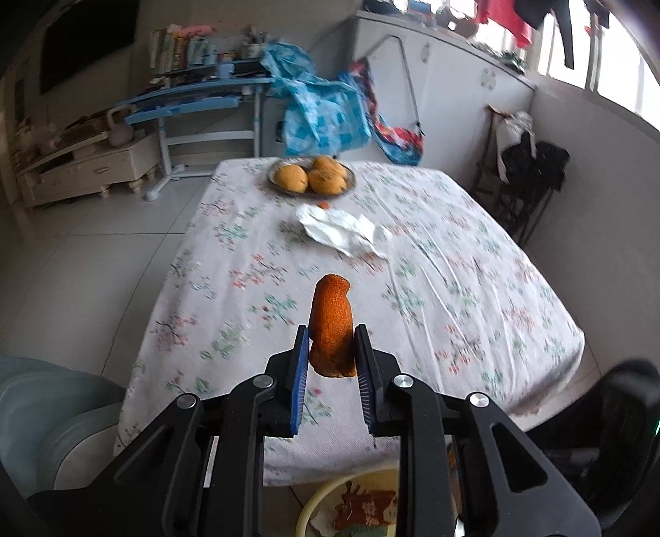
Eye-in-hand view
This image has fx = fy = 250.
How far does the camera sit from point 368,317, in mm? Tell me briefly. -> Looks like 228 mm.
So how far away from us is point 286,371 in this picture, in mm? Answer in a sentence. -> Point 286,371 sits about 87 mm away.
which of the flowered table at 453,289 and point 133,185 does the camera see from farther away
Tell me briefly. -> Probably point 133,185.
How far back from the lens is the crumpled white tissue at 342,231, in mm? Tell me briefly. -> About 307 mm from the camera.
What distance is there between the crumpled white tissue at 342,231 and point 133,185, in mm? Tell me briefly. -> approx 1471 mm
